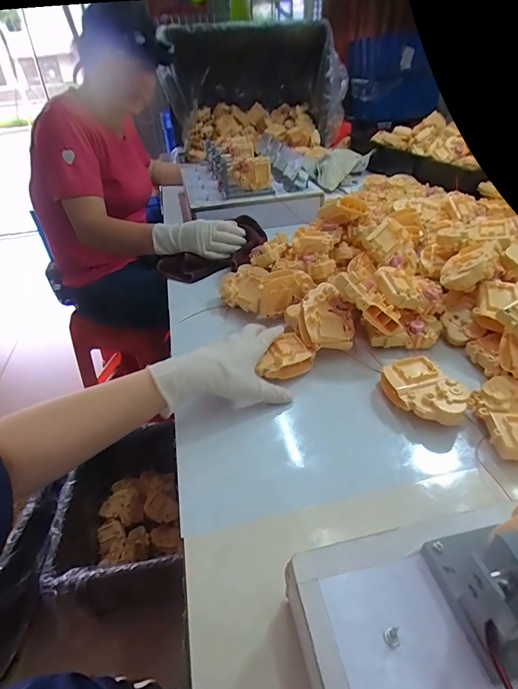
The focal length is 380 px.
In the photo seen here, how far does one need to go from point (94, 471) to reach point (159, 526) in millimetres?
239

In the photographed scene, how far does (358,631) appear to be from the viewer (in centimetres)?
21.6

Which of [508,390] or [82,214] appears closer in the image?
[508,390]

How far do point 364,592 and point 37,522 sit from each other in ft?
3.198

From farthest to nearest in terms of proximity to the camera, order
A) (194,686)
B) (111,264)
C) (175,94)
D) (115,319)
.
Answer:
(175,94)
(115,319)
(111,264)
(194,686)

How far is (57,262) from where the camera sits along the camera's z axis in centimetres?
104.8

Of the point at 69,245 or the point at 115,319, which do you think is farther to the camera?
the point at 115,319

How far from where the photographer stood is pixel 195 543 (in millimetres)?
325

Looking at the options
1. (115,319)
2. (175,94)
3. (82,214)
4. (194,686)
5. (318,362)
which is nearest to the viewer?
(194,686)

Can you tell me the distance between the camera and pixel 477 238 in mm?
570

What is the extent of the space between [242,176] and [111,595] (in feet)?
3.240

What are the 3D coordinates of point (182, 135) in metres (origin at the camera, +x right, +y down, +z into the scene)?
(-0.285, -0.783, 1.424)

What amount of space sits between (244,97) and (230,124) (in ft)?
0.753

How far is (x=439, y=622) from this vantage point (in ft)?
0.713

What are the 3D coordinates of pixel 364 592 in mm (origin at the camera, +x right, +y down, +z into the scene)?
(65, 152, 233)

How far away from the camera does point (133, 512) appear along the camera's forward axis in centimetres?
107.9

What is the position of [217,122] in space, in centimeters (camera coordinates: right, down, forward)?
(-15.9, -85.4, 146.4)

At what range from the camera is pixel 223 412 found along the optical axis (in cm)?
44.6

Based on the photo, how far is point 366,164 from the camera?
1239 mm

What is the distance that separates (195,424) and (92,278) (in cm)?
73.4

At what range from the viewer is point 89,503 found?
1067 millimetres

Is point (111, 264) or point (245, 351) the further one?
point (111, 264)

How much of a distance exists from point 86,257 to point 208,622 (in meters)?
0.910
